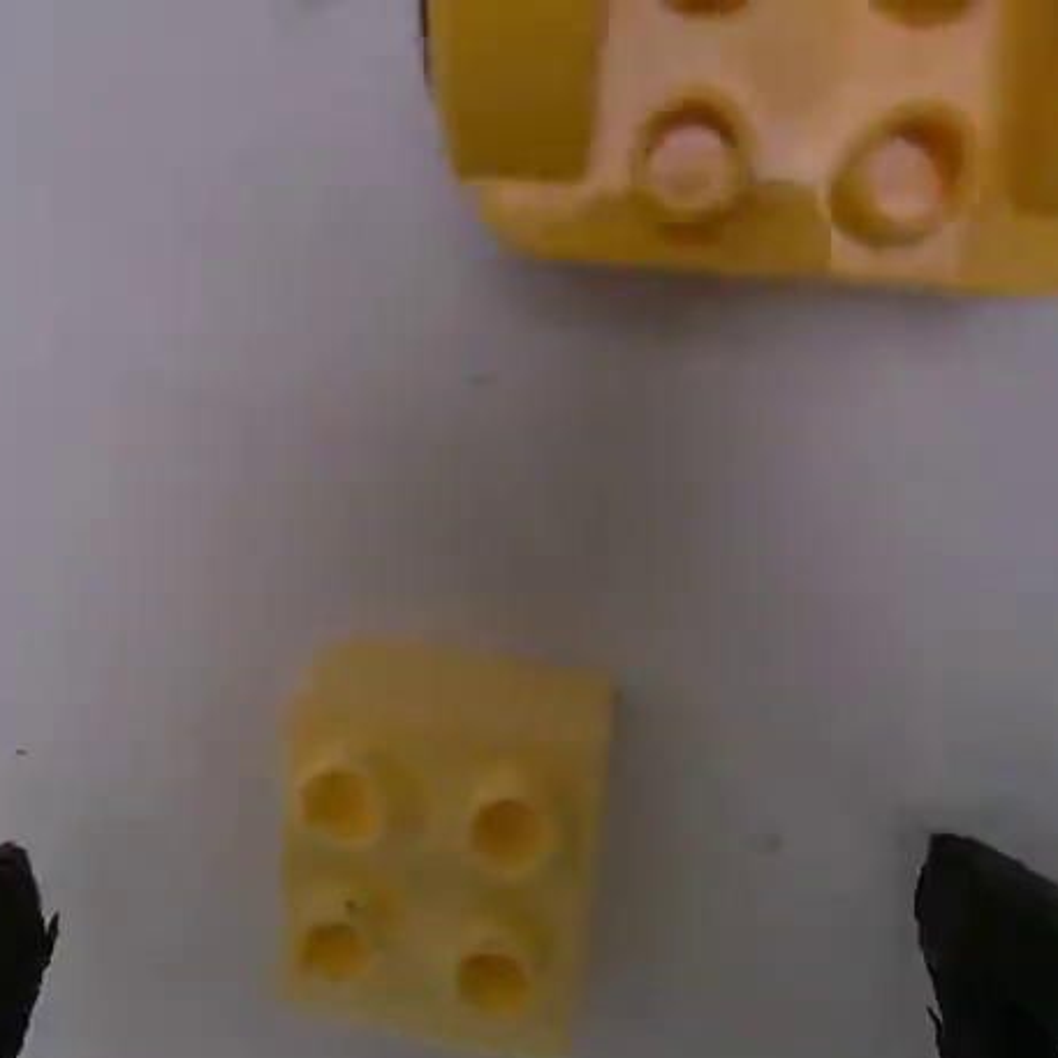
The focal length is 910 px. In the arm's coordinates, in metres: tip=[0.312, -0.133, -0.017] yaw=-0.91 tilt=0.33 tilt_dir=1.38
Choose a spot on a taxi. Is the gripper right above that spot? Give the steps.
Taxi: at (788, 230)
Spot straight below the gripper: (485, 892)
Gap right in the picture ≈ 0.026 m
Gap up in the picture ≈ 0.064 m
Picture right, in the arm's axes = (cos(yaw), sin(yaw)) = (cos(-0.91), sin(-0.91)) = (0.614, -0.790)
Picture up, in the arm's axes = (-sin(yaw), cos(yaw)) = (0.790, 0.614)
Move = gap right × picture right + gap up × picture up = 0.026 × (0.614, -0.790) + 0.064 × (0.790, 0.614) = (0.067, 0.019) m
New position = tip + move = (0.312, -0.133) + (0.067, 0.019) = (0.379, -0.114) m
Distance to move = √(0.067² + 0.019²) = 0.070 m
Lined up (within 0.02 m)? 0.070 ≥ 0.02, so no
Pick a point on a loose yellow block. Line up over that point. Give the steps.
Loose yellow block: at (450, 894)
Spot straight below the gripper: (485, 892)
Gap right in the picture ≈ -0.003 m
Gap up in the picture ≈ 0.003 m
Picture right, in the arm's axes = (cos(yaw), sin(yaw)) = (cos(-0.91), sin(-0.91)) = (0.614, -0.790)
Picture up, in the arm's axes = (-sin(yaw), cos(yaw)) = (0.790, 0.614)
Move = gap right × picture right + gap up × picture up = -0.003 × (0.614, -0.790) + 0.003 × (0.790, 0.614) = (0.001, 0.004) m
New position = tip + move = (0.312, -0.133) + (0.001, 0.004) = (0.313, -0.129) m
Distance to move = √(0.001² + 0.004²) = 0.004 m
Already lined up (within 0.02 m)? 0.004 < 0.02, so yes
